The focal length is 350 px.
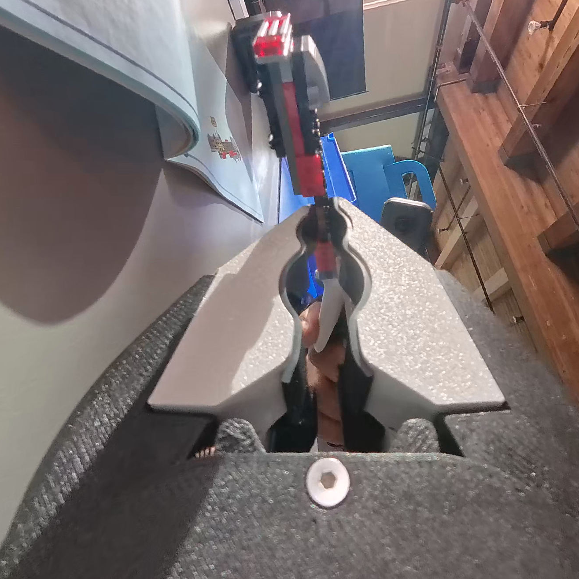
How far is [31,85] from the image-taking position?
91 millimetres

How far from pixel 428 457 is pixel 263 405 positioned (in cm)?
3.1

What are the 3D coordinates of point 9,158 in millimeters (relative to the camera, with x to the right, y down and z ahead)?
(-62, -30, 83)

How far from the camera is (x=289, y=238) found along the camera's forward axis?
10.9 cm

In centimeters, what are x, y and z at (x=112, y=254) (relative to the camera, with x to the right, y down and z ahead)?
(-5.3, -1.2, 11.4)

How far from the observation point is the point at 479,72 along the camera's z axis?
13.124 ft

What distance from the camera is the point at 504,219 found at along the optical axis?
3.887 meters

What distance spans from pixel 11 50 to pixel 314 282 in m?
0.398

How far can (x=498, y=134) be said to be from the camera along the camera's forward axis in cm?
411.4

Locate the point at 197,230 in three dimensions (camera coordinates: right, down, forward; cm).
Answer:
(-4.5, -3.2, 18.3)

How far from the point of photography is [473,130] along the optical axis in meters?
4.212

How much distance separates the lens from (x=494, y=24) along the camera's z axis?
335.2 centimetres

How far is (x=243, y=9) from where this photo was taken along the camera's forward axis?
20.83 inches

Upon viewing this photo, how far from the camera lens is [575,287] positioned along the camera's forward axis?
355.4 cm
